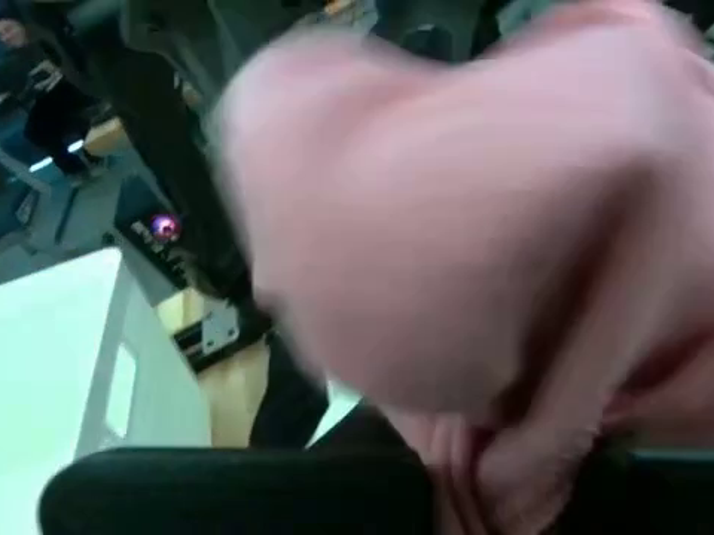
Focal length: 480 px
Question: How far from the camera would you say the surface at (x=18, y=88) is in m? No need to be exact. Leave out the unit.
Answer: 3.06

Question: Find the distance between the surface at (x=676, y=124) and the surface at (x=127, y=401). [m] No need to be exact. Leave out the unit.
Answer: 0.40

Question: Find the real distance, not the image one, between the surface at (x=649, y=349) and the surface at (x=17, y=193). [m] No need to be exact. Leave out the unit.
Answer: 3.07

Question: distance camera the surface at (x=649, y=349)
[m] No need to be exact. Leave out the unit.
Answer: 0.06

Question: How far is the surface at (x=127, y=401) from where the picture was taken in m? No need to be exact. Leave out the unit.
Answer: 0.37

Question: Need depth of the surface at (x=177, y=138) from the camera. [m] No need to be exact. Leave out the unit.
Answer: 0.42

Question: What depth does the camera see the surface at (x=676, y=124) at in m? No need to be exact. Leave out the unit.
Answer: 0.06

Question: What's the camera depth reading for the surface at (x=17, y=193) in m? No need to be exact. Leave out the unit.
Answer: 2.55

